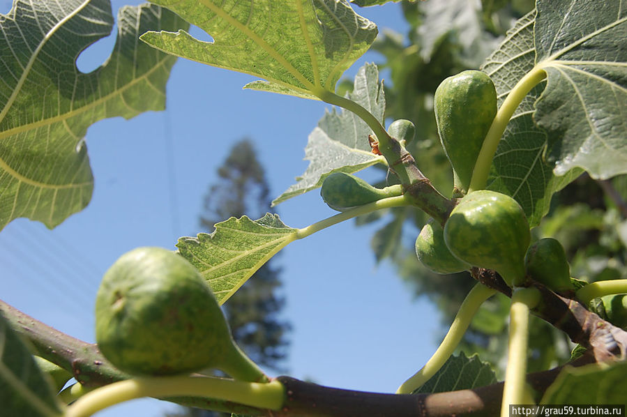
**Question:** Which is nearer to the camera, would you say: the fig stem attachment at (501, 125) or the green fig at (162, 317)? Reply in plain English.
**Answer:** For the fig stem attachment at (501, 125) versus the green fig at (162, 317), closer to the camera is the green fig.

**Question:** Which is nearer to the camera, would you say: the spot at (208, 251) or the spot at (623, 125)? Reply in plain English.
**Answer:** For the spot at (208, 251) versus the spot at (623, 125), closer to the camera is the spot at (623, 125).

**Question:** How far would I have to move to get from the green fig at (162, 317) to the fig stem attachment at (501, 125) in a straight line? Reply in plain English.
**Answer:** The actual distance between the green fig at (162, 317) and the fig stem attachment at (501, 125) is close to 15.7 cm.

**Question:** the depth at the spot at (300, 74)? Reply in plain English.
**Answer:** From the viewpoint of this photo, the spot at (300, 74) is 35.6 cm away.

